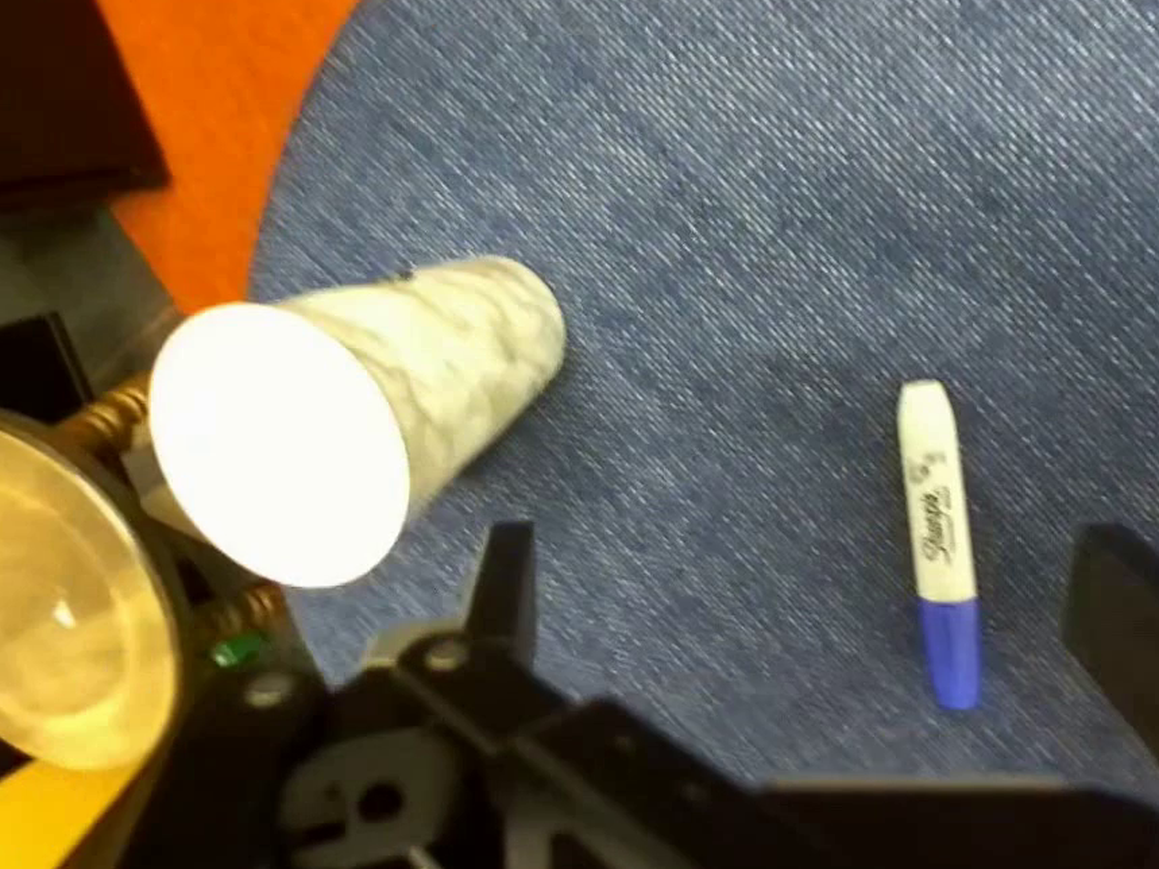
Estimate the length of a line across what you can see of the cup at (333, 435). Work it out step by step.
True span ≈ 13.5 cm
Endpoints: (160, 468), (535, 397)
Span in the image = √((535 - 160)² + (468 - 397)²) = 382 px
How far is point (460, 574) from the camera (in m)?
0.48
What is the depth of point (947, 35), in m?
0.33
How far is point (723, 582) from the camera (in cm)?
43.0
